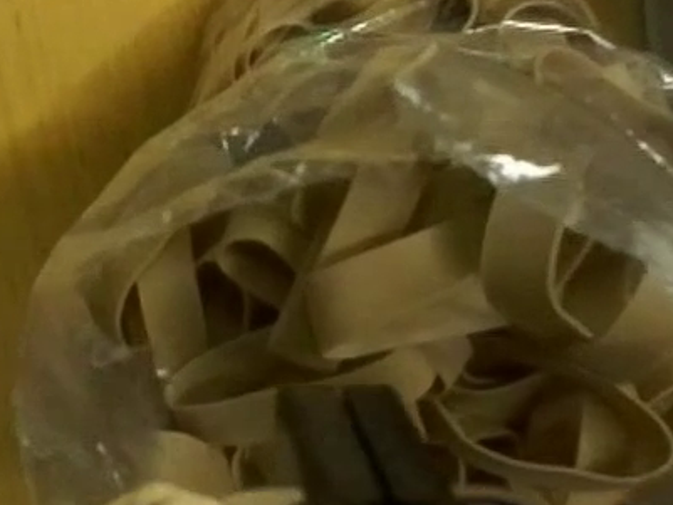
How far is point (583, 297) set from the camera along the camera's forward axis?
0.226 m

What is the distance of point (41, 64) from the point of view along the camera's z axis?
0.352 meters

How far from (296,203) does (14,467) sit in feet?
0.748

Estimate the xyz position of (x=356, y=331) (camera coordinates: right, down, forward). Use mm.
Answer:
(3, 14, 218)

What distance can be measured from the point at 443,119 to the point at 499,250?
2.6cm

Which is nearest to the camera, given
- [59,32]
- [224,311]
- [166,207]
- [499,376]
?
[166,207]

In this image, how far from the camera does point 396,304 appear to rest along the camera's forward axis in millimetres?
217

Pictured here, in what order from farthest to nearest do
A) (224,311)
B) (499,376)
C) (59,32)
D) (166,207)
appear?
(59,32) → (499,376) → (224,311) → (166,207)

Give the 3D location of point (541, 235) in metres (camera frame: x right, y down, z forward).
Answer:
(0.032, -0.002, 0.206)

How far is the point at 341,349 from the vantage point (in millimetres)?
219

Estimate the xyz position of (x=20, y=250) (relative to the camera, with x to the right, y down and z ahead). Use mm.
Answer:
(-97, -1, 371)

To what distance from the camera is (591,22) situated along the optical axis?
29.5 cm

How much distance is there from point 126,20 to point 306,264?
0.164m

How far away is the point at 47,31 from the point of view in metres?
0.349

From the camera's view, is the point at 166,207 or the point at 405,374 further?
the point at 405,374

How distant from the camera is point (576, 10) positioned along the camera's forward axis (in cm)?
29.6

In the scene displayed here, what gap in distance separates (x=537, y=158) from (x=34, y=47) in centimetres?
19.8

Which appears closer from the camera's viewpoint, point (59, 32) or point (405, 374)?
point (405, 374)

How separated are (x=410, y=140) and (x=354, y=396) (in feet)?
0.163

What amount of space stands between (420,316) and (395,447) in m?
0.072

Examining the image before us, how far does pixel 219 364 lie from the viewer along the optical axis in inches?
8.75

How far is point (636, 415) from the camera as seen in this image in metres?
0.252
